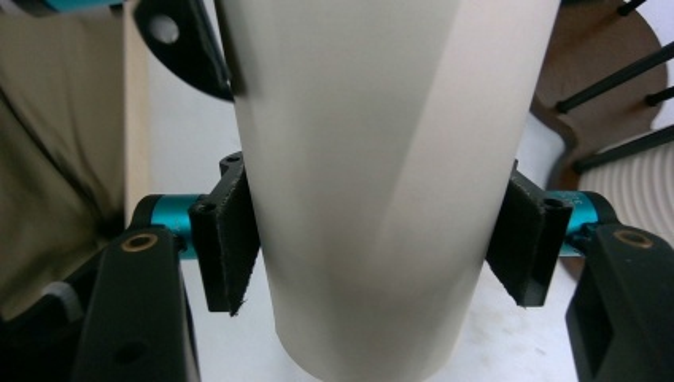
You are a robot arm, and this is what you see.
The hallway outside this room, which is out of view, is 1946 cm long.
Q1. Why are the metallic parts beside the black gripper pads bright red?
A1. They're actually teal, not red.

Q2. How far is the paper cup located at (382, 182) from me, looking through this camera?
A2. 6.1 centimetres

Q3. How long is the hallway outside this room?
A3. The hallway is 1946 cm long.

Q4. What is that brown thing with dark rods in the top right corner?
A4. It looks like part of a wooden chair with a brown seat and dark spindles.

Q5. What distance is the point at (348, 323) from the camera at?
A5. 8.2 centimetres

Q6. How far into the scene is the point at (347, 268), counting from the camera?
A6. 7.3 centimetres

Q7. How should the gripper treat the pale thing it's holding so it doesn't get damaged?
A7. Squeeze it only gently from both sides and keep it steady, as its wall could dent or crush if it is thin.

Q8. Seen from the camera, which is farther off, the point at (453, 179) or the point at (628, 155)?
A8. the point at (628, 155)

